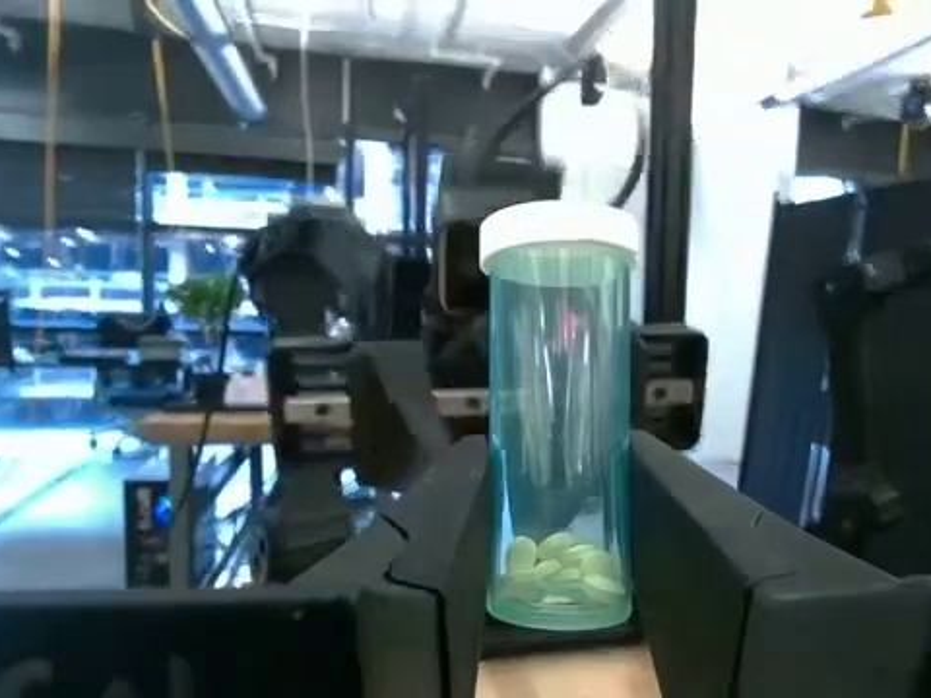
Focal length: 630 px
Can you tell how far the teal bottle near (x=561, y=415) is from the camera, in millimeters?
around 98 mm
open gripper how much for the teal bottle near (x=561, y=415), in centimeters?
around 2.3 cm
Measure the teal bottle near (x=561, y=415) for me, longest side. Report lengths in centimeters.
around 6.6 cm
